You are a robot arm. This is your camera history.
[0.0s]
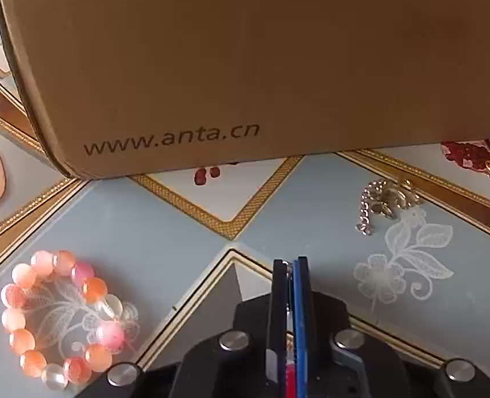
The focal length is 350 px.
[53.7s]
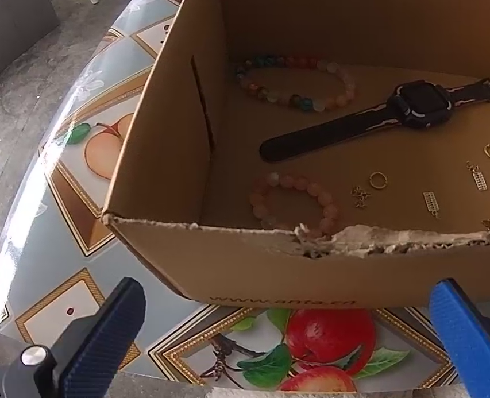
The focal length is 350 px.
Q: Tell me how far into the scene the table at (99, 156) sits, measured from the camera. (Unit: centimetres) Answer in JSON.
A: {"value_cm": 25.4}
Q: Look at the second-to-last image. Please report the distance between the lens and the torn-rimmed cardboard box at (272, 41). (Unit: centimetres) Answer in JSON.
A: {"value_cm": 11.4}
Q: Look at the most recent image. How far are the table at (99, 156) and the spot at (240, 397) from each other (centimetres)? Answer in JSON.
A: {"value_cm": 19.7}
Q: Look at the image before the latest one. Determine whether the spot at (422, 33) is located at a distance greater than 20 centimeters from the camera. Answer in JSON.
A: {"value": false}
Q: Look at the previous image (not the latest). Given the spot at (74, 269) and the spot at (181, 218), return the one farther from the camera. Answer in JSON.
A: {"value": "spot at (181, 218)"}
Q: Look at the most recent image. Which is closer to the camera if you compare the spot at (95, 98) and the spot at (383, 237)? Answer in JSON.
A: {"value": "spot at (383, 237)"}
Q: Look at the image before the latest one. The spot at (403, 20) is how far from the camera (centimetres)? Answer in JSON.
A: {"value_cm": 11.2}
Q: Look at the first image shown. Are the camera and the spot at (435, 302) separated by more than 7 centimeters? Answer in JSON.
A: {"value": true}
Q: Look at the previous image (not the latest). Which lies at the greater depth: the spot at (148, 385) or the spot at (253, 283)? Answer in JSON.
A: {"value": "spot at (253, 283)"}
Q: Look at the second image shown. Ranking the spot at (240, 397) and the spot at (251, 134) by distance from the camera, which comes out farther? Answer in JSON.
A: {"value": "spot at (251, 134)"}
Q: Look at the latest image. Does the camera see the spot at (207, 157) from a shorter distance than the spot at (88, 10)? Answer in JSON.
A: {"value": true}
